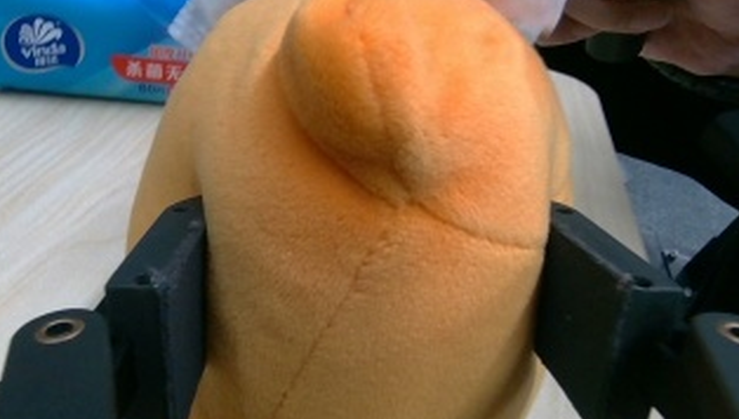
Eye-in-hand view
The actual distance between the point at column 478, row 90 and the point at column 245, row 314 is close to 2in.
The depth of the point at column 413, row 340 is 3in.
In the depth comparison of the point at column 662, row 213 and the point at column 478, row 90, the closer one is the point at column 478, row 90.
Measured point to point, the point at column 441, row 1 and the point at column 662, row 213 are 68in apart.
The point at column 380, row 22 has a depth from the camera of 3in.
